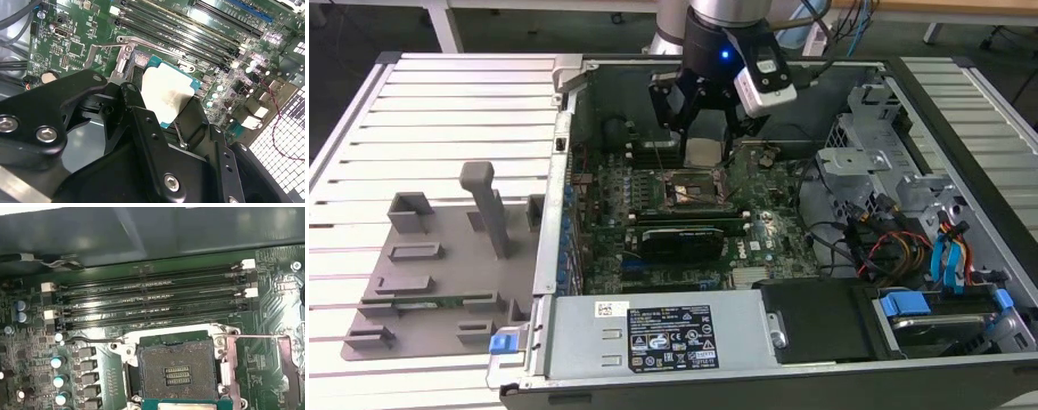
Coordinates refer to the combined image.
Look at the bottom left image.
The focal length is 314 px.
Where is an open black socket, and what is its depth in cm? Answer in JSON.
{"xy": [177, 374], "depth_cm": 24.3}
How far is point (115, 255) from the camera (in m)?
0.220
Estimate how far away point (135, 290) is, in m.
0.243
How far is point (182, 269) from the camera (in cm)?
24.2
